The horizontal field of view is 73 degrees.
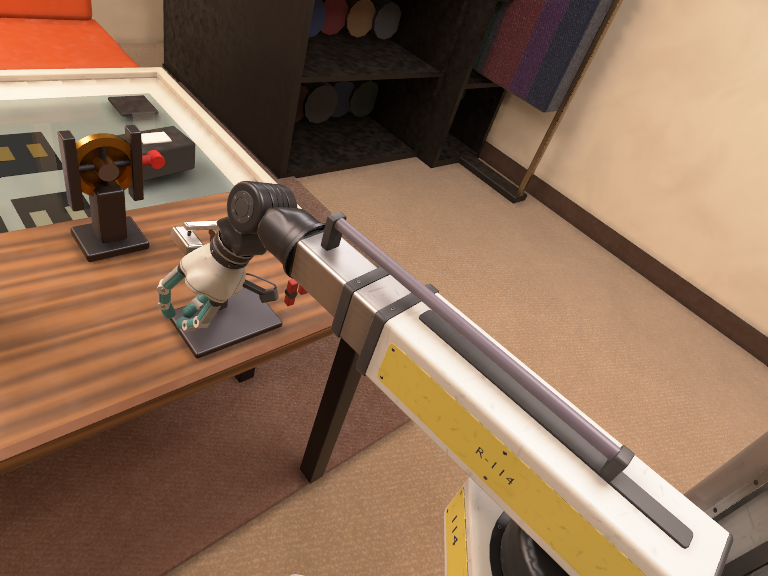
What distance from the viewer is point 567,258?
310.9cm

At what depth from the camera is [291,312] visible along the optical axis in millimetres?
1067

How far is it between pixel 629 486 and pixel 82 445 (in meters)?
1.57

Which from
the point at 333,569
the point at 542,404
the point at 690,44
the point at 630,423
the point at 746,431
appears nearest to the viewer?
the point at 542,404

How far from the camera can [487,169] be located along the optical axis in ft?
11.84

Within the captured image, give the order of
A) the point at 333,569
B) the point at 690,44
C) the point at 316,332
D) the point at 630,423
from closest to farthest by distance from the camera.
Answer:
the point at 316,332 < the point at 333,569 < the point at 630,423 < the point at 690,44

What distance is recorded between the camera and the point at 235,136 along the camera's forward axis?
10.117 feet

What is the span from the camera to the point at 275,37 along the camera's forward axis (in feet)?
8.33

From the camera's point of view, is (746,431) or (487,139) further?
(487,139)

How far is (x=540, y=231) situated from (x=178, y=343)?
273.1cm

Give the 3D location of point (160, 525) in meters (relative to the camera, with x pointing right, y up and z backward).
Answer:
(-0.615, -0.654, -1.432)

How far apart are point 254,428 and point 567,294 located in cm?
185.5

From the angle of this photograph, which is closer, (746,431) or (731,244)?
(746,431)

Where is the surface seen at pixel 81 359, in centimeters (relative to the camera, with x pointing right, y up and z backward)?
(-50.1, -11.8, -86.1)

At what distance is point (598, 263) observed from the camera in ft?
10.38

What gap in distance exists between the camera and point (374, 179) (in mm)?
3189

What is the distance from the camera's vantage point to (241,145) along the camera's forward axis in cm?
303.0

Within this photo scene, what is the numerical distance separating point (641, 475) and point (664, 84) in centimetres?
296.9

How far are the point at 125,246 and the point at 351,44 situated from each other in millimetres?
2494

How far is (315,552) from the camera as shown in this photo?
4.939ft

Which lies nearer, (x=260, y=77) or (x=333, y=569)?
(x=333, y=569)

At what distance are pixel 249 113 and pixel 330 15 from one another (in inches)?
29.51

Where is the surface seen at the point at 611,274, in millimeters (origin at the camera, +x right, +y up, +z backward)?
(1360, 81, -3109)
